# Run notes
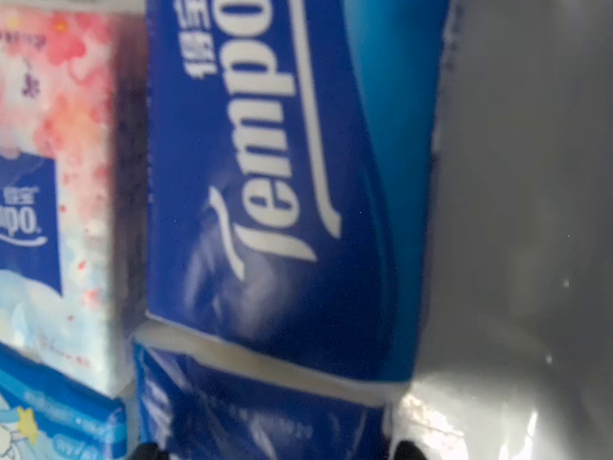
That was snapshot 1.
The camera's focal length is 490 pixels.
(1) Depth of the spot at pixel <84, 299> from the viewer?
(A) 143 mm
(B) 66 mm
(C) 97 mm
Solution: (C) 97 mm
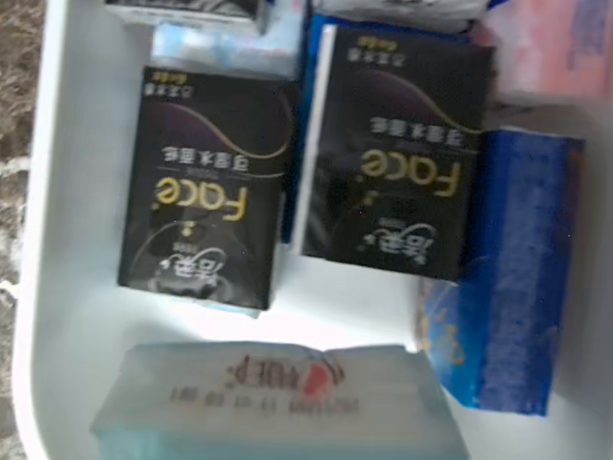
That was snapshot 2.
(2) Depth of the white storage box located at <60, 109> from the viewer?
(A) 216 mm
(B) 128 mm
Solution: (B) 128 mm
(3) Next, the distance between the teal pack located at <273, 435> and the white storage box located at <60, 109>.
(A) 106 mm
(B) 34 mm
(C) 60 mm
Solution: (A) 106 mm
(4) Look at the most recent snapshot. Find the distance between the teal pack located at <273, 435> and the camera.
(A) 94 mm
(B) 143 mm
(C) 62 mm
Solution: (C) 62 mm
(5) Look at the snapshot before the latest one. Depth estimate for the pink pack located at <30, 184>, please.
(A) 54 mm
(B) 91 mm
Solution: (B) 91 mm
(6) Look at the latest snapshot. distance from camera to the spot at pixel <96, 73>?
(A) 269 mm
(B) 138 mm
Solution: (B) 138 mm
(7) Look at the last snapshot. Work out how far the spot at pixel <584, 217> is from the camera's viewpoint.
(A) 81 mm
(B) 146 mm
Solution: (B) 146 mm
